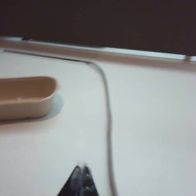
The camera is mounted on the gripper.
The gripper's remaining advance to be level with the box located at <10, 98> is 29.7 centimeters.
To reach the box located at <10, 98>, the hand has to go left.
